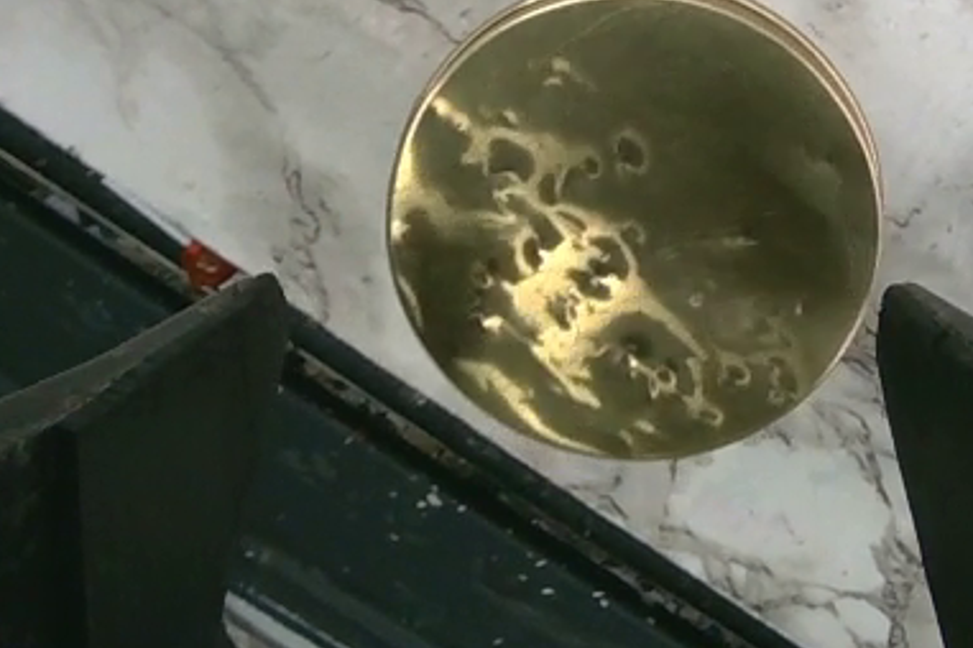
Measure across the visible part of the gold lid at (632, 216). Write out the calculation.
Actual size ≈ 8.1 cm
Edges: (386, 216), (879, 216)
Size in pixels = 879 - 386 = 493 px
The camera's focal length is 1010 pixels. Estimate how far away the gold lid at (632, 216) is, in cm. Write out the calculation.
Depth = focal length · actual size / size in pixels = 1010 · 8.1 / 493 = 16.6 cm
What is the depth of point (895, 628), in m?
0.261
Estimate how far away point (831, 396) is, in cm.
24.4
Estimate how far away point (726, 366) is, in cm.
17.1
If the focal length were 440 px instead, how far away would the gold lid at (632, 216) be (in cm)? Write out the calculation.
Depth = focal length · actual size / size in pixels = 440 · 8.1 / 493 = 7.2 cm
